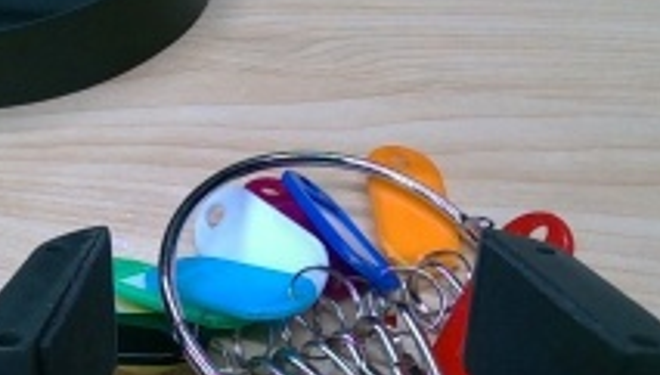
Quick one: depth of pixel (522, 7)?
From the viewpoint of this photo, pixel (522, 7) is 10.5 in away.

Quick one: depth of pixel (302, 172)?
From the viewpoint of this photo, pixel (302, 172) is 8.1 in away.

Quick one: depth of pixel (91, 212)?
From the viewpoint of this photo, pixel (91, 212) is 7.7 in away.

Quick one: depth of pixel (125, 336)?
From the viewpoint of this photo, pixel (125, 336) is 5.6 in away.

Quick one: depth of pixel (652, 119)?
From the viewpoint of this photo, pixel (652, 119) is 8.5 in away.

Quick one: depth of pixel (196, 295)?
From the viewpoint of this photo, pixel (196, 295) is 5.9 in away.

